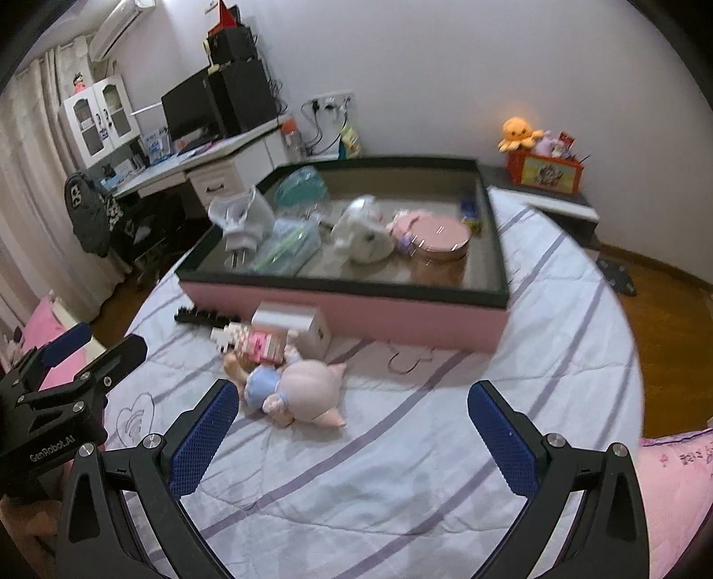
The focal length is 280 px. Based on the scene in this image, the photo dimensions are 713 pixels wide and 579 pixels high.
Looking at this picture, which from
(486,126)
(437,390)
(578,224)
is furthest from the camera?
(486,126)

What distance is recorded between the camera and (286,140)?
1.194 meters

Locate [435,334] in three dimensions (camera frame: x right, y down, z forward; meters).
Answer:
(0.057, 0.020, 0.180)

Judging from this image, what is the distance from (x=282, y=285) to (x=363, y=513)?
157 millimetres

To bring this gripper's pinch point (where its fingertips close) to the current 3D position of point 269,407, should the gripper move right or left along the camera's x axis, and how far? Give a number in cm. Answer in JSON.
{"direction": "left", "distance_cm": 5.0}

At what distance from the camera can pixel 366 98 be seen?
104.5cm

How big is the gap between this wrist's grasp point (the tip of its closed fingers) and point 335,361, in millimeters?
72

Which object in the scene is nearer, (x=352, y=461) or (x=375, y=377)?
(x=352, y=461)

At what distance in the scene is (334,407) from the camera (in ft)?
0.524

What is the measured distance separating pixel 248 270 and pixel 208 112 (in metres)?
1.537

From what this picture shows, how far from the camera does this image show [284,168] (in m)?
0.359

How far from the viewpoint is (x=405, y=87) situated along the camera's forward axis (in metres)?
0.951

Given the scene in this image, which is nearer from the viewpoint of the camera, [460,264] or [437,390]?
[437,390]

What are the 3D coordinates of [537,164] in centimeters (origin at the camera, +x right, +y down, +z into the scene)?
(76.3, -58.0, 82.7)

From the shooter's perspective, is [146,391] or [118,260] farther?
[118,260]

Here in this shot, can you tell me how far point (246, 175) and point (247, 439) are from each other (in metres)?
1.153

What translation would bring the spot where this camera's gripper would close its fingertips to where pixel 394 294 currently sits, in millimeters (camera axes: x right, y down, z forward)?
(24, -43, 34)

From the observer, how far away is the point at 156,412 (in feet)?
0.604

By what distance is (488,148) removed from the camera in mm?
1038

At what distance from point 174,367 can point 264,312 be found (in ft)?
0.390

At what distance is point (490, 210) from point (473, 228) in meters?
0.054

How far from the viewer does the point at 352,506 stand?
0.420ft

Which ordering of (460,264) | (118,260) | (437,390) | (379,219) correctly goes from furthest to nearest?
1. (118,260)
2. (379,219)
3. (460,264)
4. (437,390)

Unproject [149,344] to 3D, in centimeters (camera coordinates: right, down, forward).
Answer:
(-22.2, 4.3, 24.1)

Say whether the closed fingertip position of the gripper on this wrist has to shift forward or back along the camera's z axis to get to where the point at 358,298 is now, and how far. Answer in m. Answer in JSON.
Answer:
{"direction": "forward", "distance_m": 0.044}

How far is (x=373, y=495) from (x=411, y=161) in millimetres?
347

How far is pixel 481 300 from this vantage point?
0.147 m
